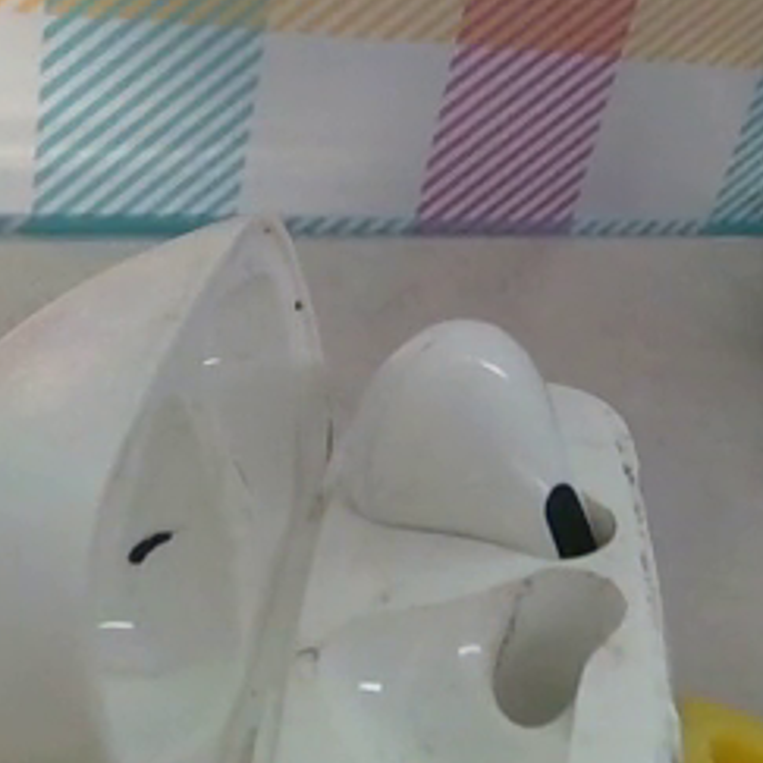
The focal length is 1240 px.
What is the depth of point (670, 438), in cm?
47.2
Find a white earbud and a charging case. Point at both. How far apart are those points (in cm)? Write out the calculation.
White earbud: at (450, 450), depth: about 7.9 cm
Charging case: at (381, 711), depth: about 6.2 cm
Gap in the image plane: about 1.2 cm
Depth gap = 7.9 - 6.2 = 1.7 cm
Distance = sqrt(gap in the image plane^2 + depth gap^2) = sqrt(1.2^2 + 1.7^2) = 2.1 cm
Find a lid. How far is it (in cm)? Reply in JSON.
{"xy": [114, 475], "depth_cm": 5.8}
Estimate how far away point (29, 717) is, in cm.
5.6
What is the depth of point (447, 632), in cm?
6.8
